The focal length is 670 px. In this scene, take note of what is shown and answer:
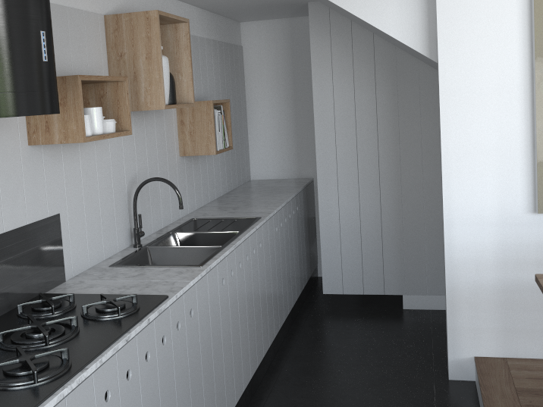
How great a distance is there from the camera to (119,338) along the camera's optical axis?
7.04 ft

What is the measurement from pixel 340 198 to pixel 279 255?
811 mm

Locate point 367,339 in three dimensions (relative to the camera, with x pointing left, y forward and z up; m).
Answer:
(-0.63, 4.49, -0.89)

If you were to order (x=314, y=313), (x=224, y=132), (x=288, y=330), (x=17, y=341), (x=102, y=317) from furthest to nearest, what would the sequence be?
(x=314, y=313) → (x=288, y=330) → (x=224, y=132) → (x=102, y=317) → (x=17, y=341)

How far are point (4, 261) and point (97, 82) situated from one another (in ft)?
3.01

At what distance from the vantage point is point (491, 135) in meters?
3.55

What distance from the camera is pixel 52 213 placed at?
9.12 ft

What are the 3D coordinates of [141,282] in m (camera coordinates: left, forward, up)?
(0.54, 2.80, -0.33)

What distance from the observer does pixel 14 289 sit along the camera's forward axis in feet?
8.25

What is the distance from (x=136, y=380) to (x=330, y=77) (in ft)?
10.4

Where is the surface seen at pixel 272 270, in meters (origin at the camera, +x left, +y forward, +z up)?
(-0.01, 4.24, -0.42)

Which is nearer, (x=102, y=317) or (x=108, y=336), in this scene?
(x=108, y=336)

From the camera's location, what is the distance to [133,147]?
3.57m

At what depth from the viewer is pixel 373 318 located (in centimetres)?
487

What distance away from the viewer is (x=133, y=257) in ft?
10.8

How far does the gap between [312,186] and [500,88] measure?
2531 millimetres

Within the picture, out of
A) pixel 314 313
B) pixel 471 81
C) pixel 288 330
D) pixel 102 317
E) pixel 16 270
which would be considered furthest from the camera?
pixel 314 313

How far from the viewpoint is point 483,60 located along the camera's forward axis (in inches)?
138

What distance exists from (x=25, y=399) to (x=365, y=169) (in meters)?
3.55

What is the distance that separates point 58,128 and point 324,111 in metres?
2.68

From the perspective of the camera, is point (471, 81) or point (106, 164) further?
point (471, 81)

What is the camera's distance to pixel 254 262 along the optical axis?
3.79m

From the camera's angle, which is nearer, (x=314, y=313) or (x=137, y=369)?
(x=137, y=369)
